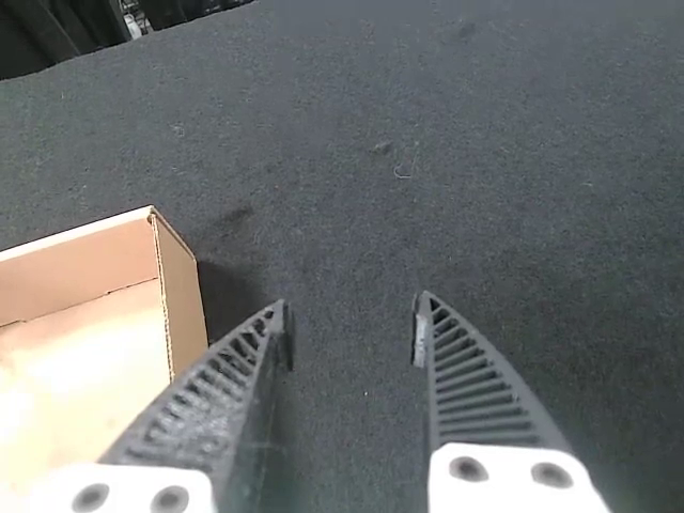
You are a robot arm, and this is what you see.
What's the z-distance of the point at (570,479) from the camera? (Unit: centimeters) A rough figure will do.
8 centimeters, roughly.
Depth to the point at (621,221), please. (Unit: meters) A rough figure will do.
About 0.23 meters from the camera.
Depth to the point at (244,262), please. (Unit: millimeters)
That's 256 millimeters.
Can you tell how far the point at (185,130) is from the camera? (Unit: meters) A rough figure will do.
Close to 0.31 meters.
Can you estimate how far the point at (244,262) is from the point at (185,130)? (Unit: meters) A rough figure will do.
Roughly 0.11 meters.
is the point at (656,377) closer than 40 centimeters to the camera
yep
